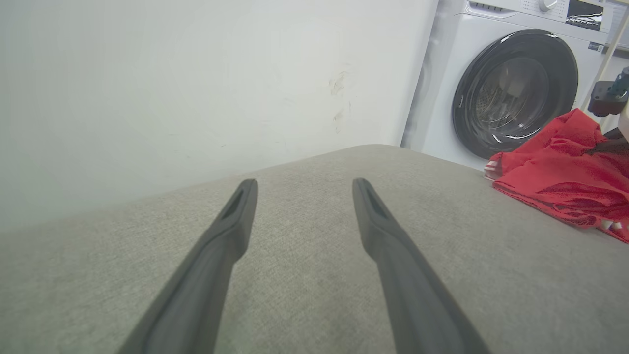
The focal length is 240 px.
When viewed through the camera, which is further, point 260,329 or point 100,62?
point 100,62

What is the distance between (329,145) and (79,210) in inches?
22.75

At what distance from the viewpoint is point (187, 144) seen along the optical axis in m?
0.438

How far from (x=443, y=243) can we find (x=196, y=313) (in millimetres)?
209

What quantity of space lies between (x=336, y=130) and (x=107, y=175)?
553mm

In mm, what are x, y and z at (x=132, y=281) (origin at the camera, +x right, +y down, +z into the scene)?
(-110, 70, 141)

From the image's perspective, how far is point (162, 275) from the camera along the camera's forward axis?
5.83 inches

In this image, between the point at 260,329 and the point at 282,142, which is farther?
the point at 282,142

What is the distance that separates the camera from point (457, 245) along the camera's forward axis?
0.685ft

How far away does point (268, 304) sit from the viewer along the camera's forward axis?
5.36 inches

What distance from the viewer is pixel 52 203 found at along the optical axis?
1.063 ft

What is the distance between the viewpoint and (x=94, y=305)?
12.3 cm

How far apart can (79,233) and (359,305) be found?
8.52 inches

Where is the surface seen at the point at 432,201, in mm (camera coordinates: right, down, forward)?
(140, 41, 285)

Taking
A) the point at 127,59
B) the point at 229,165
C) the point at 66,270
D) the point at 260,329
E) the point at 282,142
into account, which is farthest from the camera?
the point at 282,142

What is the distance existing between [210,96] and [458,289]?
1.494ft

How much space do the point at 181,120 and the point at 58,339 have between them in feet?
1.215

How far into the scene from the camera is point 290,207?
23.9cm

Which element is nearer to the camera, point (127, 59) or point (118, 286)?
point (118, 286)

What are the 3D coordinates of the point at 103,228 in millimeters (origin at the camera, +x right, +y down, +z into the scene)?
(-171, 50, 189)

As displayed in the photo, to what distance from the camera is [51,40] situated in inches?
10.82

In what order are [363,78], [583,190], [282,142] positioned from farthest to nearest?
1. [363,78]
2. [282,142]
3. [583,190]

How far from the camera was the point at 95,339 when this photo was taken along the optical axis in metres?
0.107
